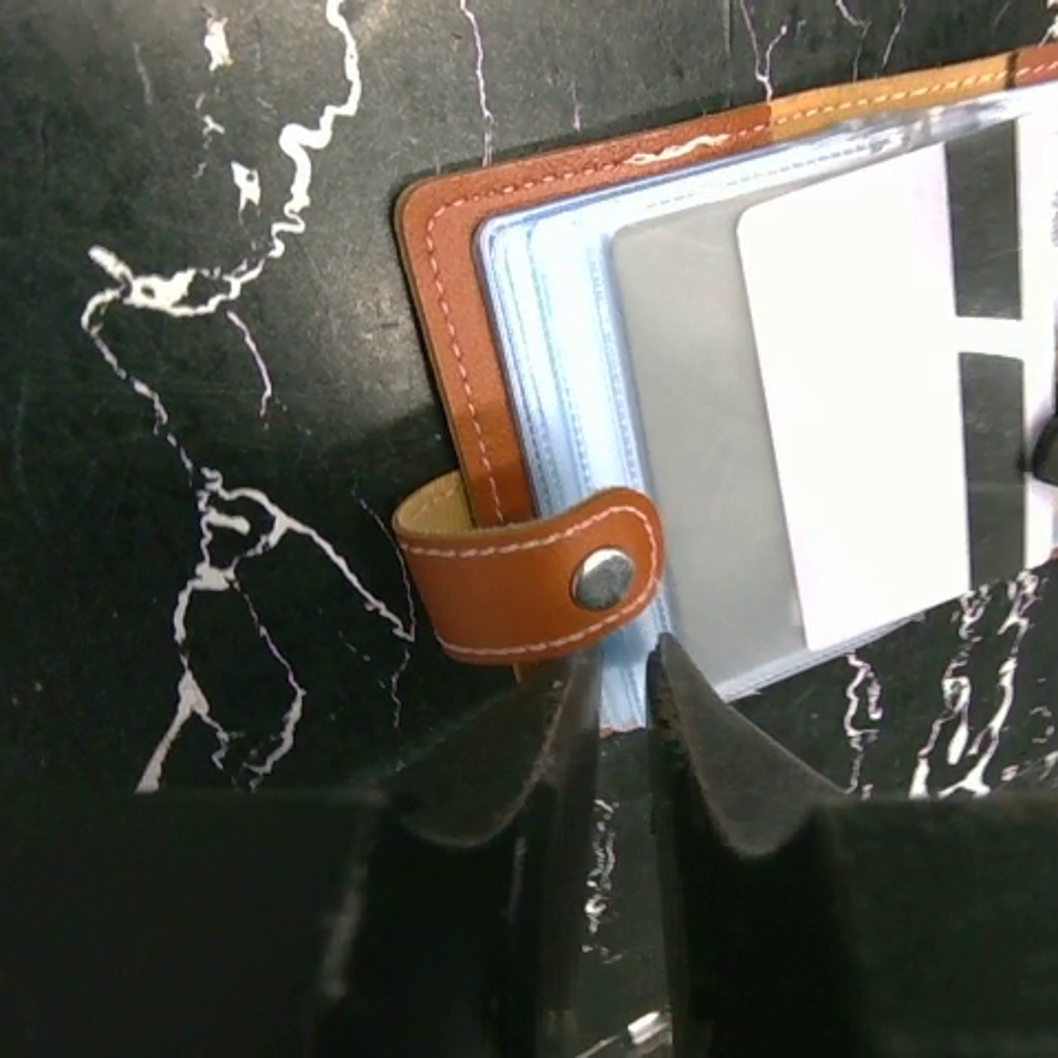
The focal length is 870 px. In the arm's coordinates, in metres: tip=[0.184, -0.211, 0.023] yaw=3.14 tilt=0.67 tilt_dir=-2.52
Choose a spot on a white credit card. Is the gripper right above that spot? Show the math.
White credit card: at (849, 281)
Where the gripper would land: (619, 644)
Error right in the picture ~ 0.040 m
Error up in the picture ~ 0.058 m
Picture right, in the arm's axes = (cos(yaw), sin(yaw)) = (cos(3.14), sin(3.14)) = (-1.000, 0.002)
Picture up, in the arm's axes = (-sin(yaw), cos(yaw)) = (-0.002, -1.000)
Move = error right * picture right + error up * picture up = 0.040 * (-1.000, 0.002) + 0.058 * (-0.002, -1.000) = (-0.040, -0.058) m
New position = tip + move = (0.184, -0.211) + (-0.040, -0.058) = (0.144, -0.269) m
Length of the move = sqrt((-0.040)**2 + (-0.058)**2) = 0.070 m
Lined up (within 0.02 m)? 0.070 >= 0.02, so no
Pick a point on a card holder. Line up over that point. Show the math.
Card holder: at (497, 567)
Where the gripper would land: (619, 644)
Error right in the picture ~ -0.025 m
Error up in the picture ~ 0.029 m
Picture right, in the arm's axes = (cos(yaw), sin(yaw)) = (cos(3.14), sin(3.14)) = (-1.000, 0.002)
Picture up, in the arm's axes = (-sin(yaw), cos(yaw)) = (-0.002, -1.000)
Move = error right * picture right + error up * picture up = -0.025 * (-1.000, 0.002) + 0.029 * (-0.002, -1.000) = (0.025, -0.029) m
New position = tip + move = (0.184, -0.211) + (0.025, -0.029) = (0.209, -0.240) m
Length of the move = sqrt(0.025**2 + (-0.029)**2) = 0.038 m
Lined up before the move (within 0.02 m)? 0.038 >= 0.02, so no
